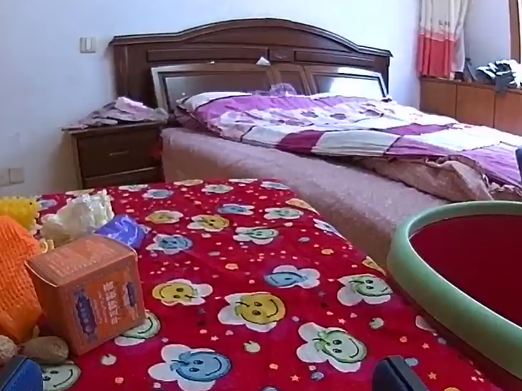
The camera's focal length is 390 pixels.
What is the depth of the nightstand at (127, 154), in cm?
189.3
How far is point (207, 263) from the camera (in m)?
0.29
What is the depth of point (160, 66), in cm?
197.8
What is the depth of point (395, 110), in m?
2.12
